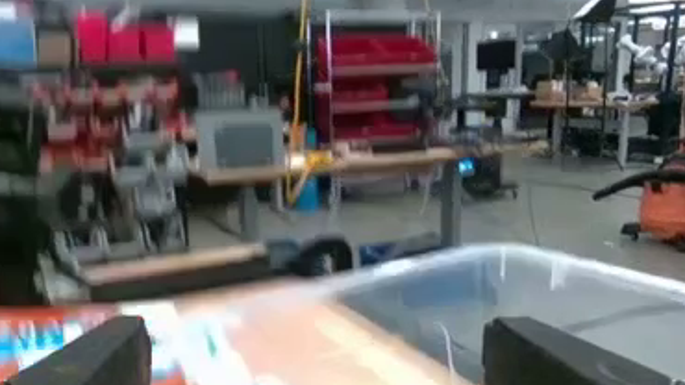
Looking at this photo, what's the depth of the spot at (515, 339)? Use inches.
It's about 3.7 in away.
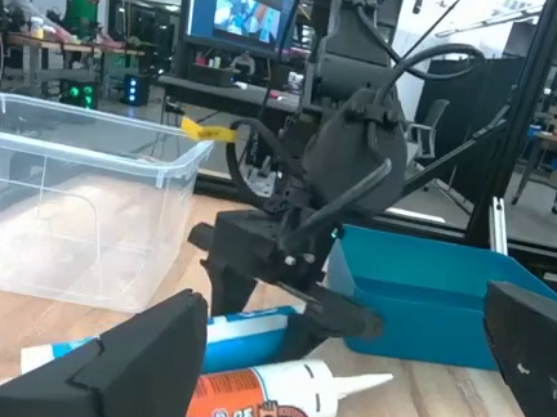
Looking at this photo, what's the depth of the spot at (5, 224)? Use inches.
It's about 14.3 in away.
